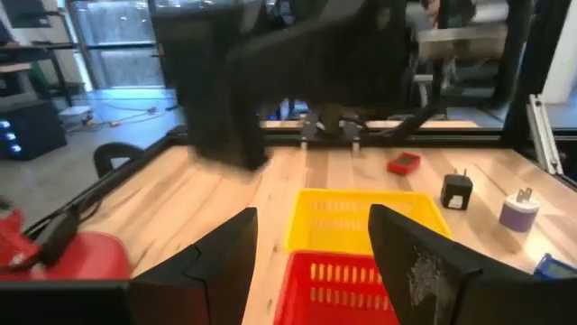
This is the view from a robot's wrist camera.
> What is the lateral distance, with direction, from the gripper tips to the yellow tray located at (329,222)?
Options: 36 millimetres to the right | 36 millimetres to the left
36 millimetres to the right
> How much higher or lower than the tool line is the blue calculator, as seen by the wrist camera?
Options: 135 millimetres down | 135 millimetres up
135 millimetres down
> What is the depth value of the blue calculator?
Options: 87 millimetres | 278 millimetres | 156 millimetres | 49 millimetres
278 millimetres
> Is the yellow tray still farther away than 150 millimetres along the line the tool tip is pointing?
Options: No | Yes
Yes
